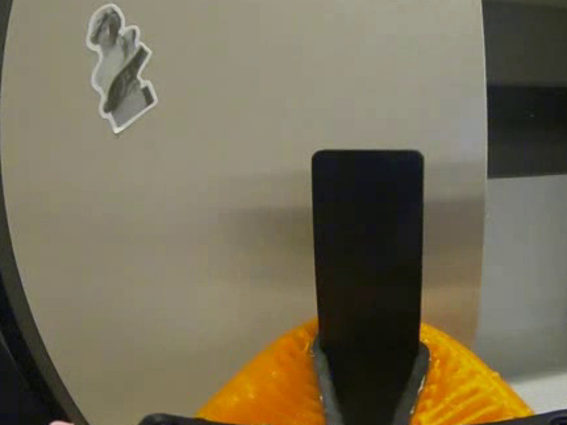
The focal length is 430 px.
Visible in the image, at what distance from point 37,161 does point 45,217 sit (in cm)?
3.3

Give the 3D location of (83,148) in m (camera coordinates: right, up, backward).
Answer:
(-0.099, 0.030, -0.188)

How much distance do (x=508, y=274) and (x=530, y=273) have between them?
3.2 cm

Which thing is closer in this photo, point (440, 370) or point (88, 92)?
point (440, 370)

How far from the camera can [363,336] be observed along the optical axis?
0.388 feet

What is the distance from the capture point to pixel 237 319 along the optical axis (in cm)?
19.8

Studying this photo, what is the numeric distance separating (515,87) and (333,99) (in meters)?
0.372

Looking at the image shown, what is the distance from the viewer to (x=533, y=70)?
1.339 feet

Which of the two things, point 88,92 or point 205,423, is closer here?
point 205,423

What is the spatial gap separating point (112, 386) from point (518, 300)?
49.0cm

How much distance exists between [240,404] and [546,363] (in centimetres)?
42.7

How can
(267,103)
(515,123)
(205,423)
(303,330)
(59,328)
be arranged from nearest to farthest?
(205,423), (303,330), (267,103), (59,328), (515,123)

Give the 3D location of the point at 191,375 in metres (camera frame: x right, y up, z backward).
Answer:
(-0.054, -0.102, -0.213)

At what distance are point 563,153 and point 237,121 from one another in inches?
17.38

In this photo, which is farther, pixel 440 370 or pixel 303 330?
pixel 303 330

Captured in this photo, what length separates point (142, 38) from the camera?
0.565ft

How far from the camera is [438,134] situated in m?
0.163

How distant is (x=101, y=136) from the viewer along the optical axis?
0.186 meters

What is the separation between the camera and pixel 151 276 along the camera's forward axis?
0.199 m

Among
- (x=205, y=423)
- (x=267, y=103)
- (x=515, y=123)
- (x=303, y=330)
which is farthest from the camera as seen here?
(x=515, y=123)

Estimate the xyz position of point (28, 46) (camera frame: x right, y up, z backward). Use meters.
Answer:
(-0.143, 0.088, -0.181)

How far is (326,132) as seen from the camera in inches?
6.69

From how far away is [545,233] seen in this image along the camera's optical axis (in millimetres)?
461
